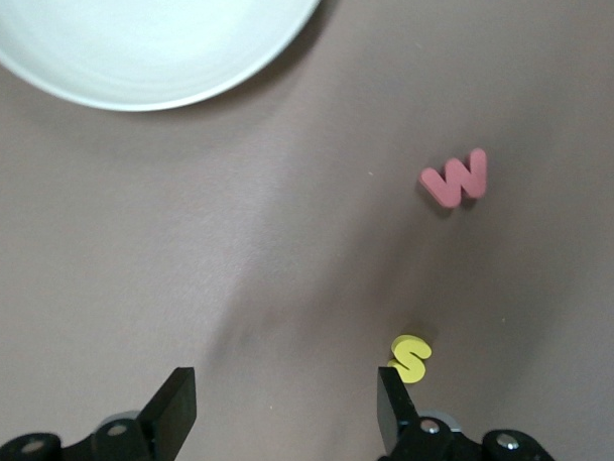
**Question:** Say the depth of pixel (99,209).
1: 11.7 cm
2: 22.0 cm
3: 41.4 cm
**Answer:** 2

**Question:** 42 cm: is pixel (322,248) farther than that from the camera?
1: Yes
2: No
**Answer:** 2

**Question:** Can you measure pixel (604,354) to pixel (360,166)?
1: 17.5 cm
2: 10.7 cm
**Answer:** 1

